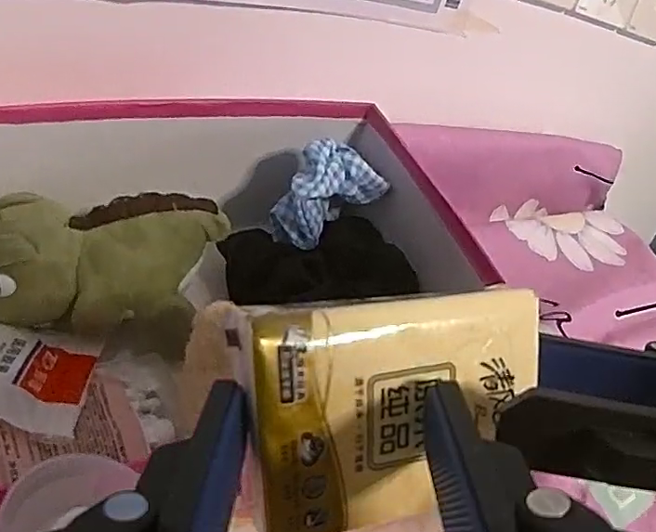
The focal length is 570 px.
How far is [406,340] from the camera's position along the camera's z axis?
0.390ft

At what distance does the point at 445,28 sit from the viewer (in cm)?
38.4

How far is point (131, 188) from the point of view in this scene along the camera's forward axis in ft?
0.947

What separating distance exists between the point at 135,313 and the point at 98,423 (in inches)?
2.24

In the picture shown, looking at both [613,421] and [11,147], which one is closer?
[613,421]

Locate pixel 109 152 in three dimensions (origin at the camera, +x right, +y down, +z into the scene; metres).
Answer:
(-0.110, -0.056, 0.268)

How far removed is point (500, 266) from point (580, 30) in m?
0.223

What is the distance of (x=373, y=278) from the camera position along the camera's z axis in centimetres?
28.1

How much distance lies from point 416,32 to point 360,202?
153 millimetres

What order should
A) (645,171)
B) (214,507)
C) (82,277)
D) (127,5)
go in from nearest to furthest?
(214,507), (82,277), (127,5), (645,171)

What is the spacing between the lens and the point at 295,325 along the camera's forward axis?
0.360 feet

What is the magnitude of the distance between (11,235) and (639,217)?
788 mm

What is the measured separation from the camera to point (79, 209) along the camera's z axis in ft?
0.926

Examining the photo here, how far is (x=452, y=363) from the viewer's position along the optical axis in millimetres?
123

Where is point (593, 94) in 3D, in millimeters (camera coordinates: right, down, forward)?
(260, -169, 502)

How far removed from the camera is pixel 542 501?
0.241 feet

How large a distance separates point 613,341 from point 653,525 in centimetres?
15.0

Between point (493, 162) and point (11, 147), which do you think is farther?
point (493, 162)

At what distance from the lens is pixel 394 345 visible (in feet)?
0.385

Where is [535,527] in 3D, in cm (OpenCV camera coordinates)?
(2.8, 3.6, 6.9)

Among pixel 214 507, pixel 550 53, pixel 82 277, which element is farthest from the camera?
pixel 550 53

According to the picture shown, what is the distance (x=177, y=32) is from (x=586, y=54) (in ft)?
1.181

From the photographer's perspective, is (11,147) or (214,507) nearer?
(214,507)
